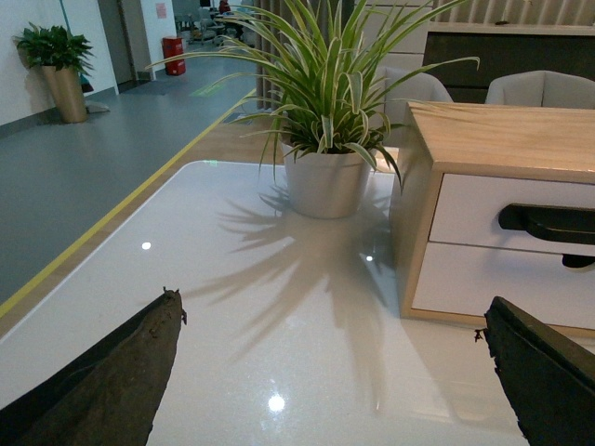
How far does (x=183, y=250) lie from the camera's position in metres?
0.591

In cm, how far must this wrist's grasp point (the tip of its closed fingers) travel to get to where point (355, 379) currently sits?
32.7

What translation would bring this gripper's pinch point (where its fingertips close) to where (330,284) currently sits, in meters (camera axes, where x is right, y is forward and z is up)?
(0.038, 0.422, -0.058)

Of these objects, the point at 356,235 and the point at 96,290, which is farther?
the point at 356,235

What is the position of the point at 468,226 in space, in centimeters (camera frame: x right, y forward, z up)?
(17.6, 38.1, 0.2)

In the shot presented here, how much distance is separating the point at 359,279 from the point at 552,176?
0.271m

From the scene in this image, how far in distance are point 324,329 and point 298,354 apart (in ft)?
0.161

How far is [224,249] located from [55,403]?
1.769ft

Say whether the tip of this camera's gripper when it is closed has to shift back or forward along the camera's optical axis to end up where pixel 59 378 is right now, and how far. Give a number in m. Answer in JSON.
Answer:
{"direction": "back", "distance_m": 0.035}

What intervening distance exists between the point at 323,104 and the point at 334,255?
0.767 feet

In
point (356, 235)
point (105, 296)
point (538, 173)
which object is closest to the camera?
point (538, 173)

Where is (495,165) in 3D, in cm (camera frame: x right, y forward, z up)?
(18.9, 35.0, 5.9)

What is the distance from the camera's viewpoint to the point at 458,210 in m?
0.374

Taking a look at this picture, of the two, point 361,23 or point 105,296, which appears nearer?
point 105,296

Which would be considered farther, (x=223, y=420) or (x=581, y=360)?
(x=223, y=420)

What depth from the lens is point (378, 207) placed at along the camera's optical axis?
0.719 m

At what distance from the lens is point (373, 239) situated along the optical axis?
0.623 metres

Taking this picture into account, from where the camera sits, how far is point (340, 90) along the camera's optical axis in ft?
1.824

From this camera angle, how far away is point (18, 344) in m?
0.424

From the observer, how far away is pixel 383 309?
18.88 inches

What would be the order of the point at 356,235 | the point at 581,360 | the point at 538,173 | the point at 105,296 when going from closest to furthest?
1. the point at 581,360
2. the point at 538,173
3. the point at 105,296
4. the point at 356,235

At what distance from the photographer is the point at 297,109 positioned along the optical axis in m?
0.580

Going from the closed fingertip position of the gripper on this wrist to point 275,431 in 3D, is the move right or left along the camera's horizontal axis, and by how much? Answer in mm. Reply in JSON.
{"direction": "left", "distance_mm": 29}

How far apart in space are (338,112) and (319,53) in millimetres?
92

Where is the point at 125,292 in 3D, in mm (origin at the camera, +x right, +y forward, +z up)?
(-234, 505, -88)

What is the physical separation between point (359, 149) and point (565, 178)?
10.28 inches

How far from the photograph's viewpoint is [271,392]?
0.378 m
